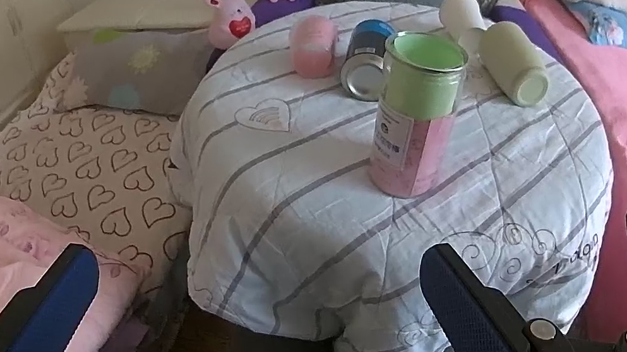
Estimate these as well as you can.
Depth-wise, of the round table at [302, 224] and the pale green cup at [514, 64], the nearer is the round table.
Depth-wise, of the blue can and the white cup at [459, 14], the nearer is the blue can.
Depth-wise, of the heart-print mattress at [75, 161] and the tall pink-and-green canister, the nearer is the tall pink-and-green canister.
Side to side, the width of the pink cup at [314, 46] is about 2.3 in.
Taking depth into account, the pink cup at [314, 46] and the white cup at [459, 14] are 9.7 in apart.
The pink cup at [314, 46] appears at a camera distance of 18.5 in.
